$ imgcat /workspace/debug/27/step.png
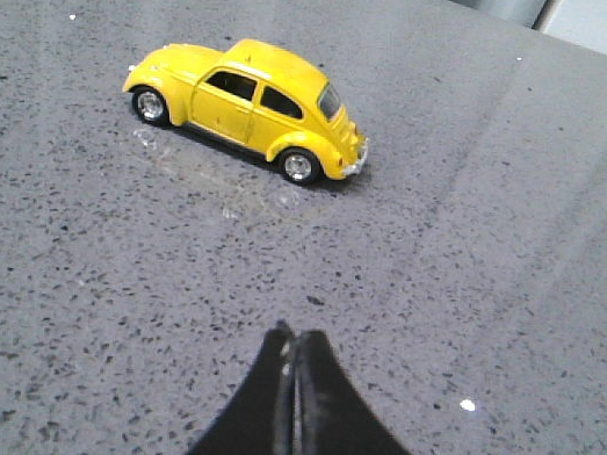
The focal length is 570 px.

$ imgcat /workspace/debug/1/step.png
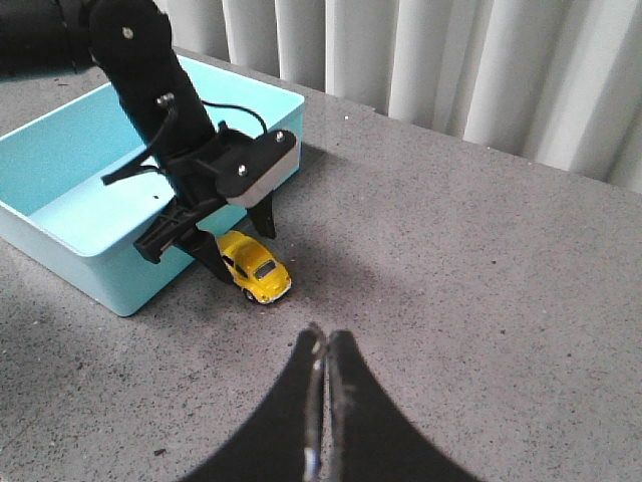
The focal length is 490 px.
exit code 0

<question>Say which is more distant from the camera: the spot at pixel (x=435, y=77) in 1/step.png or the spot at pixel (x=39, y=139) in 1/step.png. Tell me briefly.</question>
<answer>The spot at pixel (x=435, y=77) in 1/step.png is deeper.</answer>
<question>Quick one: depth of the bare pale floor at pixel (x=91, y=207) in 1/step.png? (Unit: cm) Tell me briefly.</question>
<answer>The camera is 60.3 cm from the bare pale floor at pixel (x=91, y=207) in 1/step.png.</answer>
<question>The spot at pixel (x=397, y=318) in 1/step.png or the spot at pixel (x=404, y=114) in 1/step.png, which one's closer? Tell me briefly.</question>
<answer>the spot at pixel (x=397, y=318) in 1/step.png</answer>
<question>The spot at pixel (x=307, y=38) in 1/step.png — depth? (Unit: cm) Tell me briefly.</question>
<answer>Its depth is about 77.3 cm.</answer>
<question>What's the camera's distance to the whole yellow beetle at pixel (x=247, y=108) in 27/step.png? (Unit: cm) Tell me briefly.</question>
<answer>Roughly 23.6 cm from the viewpoint.</answer>
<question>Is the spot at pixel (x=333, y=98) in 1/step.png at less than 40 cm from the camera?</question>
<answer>No</answer>
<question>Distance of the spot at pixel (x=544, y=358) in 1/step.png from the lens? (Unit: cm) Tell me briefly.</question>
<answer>I'd estimate 44.8 cm.</answer>
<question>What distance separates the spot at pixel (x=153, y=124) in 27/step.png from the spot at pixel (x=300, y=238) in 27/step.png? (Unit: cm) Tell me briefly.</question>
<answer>Roughly 8.8 cm.</answer>
